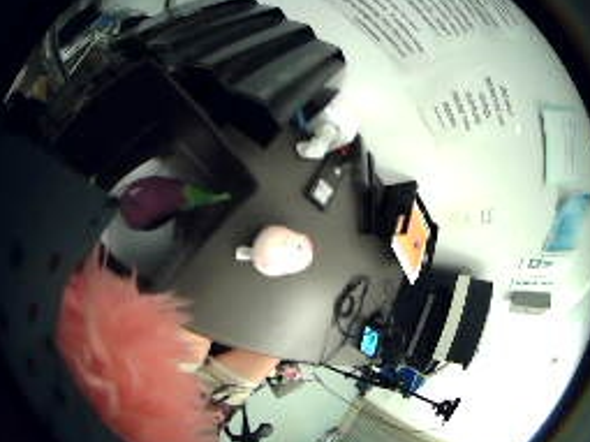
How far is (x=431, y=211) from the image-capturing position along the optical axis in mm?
640

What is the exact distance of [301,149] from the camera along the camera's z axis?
1.484 feet

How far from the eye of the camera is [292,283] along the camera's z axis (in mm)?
457

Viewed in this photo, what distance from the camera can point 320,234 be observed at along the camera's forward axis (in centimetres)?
50.7

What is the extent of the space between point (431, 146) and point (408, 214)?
8.99 inches

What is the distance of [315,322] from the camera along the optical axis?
49.6 centimetres

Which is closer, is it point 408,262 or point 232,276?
point 232,276

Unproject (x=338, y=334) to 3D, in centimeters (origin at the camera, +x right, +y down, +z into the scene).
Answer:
(15.9, 40.9, 55.1)

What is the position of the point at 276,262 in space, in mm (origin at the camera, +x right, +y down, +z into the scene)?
(-36, 82, 336)

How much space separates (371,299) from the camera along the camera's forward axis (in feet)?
2.09

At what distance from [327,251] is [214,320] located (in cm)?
36.1

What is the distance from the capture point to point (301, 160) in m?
0.48

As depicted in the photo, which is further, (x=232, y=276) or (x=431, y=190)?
(x=431, y=190)

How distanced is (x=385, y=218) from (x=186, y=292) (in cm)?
64.3

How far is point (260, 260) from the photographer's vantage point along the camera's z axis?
1.132 feet

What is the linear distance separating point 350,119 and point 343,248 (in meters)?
0.39

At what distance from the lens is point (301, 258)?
35.6cm

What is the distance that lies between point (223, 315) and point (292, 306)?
0.617 feet

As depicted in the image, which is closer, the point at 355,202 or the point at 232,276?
the point at 232,276

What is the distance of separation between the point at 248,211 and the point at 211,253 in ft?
0.41

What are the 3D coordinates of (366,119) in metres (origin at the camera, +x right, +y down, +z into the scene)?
(0.223, -0.316, 0.469)
